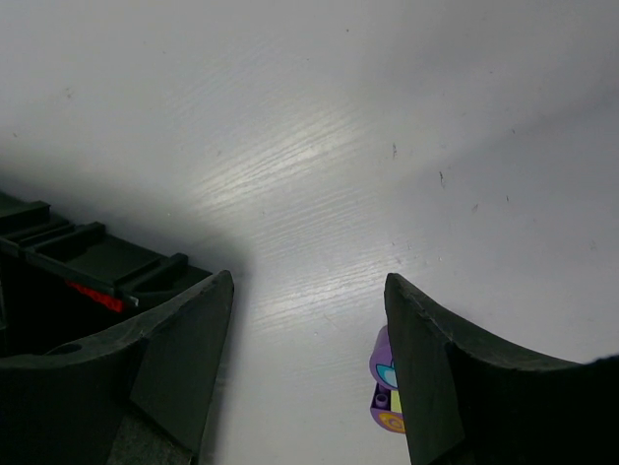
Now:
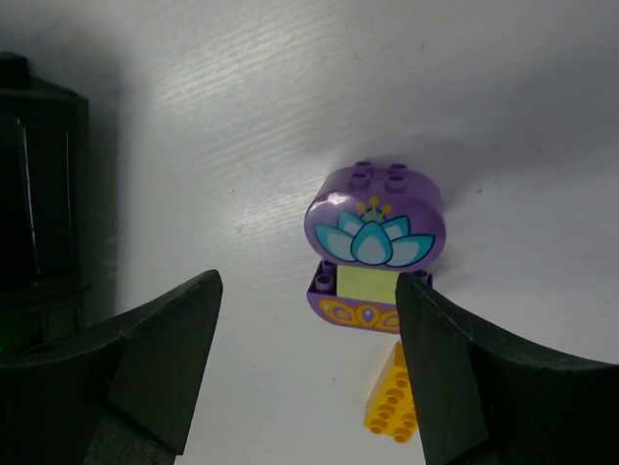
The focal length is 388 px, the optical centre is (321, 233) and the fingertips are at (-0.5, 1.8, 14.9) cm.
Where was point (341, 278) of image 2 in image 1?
[394, 399]
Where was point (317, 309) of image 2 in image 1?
[377, 420]
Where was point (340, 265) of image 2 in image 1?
[394, 391]
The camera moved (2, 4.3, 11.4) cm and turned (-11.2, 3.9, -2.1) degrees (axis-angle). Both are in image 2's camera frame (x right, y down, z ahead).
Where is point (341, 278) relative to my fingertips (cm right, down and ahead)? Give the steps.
Same point in image 1: (394, 399)
Lens distortion: small
Without the rotation = (394, 399) rotated by (11.2, -3.9, 2.1) degrees = (359, 316)
Parallax in y = 316 - 278 = 38 px
Pixels from centre = 316 - 233 = 83 px
Depth = (focal length * move down - pixels from centre * move ahead) / parallax = (388 * 4.3 - 83 * 11.4) / 38 = (1668.4 - 946.2) / 38 = 722.2 / 38 = 19.0 cm
Right of the camera = (x - centre x) * depth / focal length = (341 - 321) * 19.0 / 388 = 1.0 cm
Down from the camera = (y - centre y) * depth / focal length = (278 - 233) * 19.0 / 388 = 2.2 cm
From the fingertips = (right, down, depth) - fingertips = (1.0, 2.2, 19.0) - (-0.5, 1.8, 14.9) = (1.5, 0.4, 4.1) cm
Between the fingers? no
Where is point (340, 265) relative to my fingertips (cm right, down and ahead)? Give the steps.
Same point in image 1: (394, 391)
Lens distortion: small
Without the rotation = (394, 391) rotated by (11.2, -3.9, 2.1) degrees = (359, 309)
Parallax in y = 309 - 265 = 44 px
Pixels from centre = 309 - 233 = 76 px
Depth = (focal length * move down - pixels from centre * move ahead) / parallax = (388 * 4.3 - 76 * 11.4) / 44 = (1668.4 - 866.4) / 44 = 802 / 44 = 18.2 cm
Right of the camera = (x - centre x) * depth / focal length = (340 - 321) * 18.2 / 388 = 0.9 cm
Down from the camera = (y - centre y) * depth / focal length = (265 - 233) * 18.2 / 388 = 1.5 cm
From the fingertips = (right, down, depth) - fingertips = (0.9, 1.5, 18.2) - (-0.5, 1.8, 14.9) = (1.4, -0.3, 3.3) cm
Between the fingers? no
